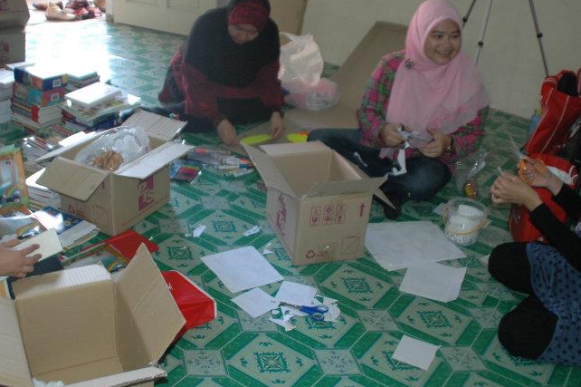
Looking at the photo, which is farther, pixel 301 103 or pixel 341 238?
pixel 301 103

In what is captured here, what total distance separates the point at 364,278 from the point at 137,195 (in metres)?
1.00

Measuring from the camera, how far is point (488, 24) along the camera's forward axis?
14.8 feet

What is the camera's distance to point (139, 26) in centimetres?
557

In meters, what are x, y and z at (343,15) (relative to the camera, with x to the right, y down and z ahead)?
(0.42, -1.41, 5.02)

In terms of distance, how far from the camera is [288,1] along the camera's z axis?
492 centimetres

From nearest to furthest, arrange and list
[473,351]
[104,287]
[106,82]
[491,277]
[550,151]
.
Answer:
1. [104,287]
2. [473,351]
3. [491,277]
4. [550,151]
5. [106,82]

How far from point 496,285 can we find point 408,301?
417mm

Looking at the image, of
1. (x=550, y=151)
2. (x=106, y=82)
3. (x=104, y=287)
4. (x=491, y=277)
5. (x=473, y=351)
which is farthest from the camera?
(x=106, y=82)

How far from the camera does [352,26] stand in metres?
5.01

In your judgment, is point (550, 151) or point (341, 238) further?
point (550, 151)

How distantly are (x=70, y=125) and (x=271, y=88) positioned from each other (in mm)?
1131

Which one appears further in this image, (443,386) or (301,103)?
(301,103)

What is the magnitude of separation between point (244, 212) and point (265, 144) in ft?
1.24

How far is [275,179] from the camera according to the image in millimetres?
2462

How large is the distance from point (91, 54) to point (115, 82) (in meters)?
0.65

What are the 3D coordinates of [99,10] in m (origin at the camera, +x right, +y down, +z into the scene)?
(-1.85, -1.77, 6.04)

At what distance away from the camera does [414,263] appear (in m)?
2.70

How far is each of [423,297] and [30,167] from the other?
1.89 meters

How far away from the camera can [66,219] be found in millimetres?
2634

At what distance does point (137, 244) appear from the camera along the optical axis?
254cm

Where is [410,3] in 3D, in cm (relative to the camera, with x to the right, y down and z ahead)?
(89, -141, 470)

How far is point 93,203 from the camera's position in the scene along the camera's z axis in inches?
102
